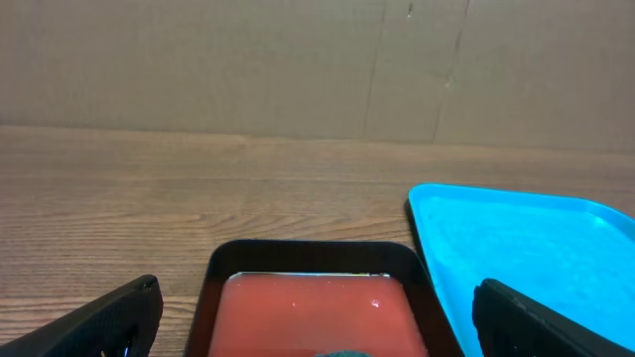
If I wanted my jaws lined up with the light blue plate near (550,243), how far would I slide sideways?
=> 285 millimeters to the right
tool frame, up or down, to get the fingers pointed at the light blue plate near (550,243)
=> down
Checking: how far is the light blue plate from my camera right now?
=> 393 millimeters
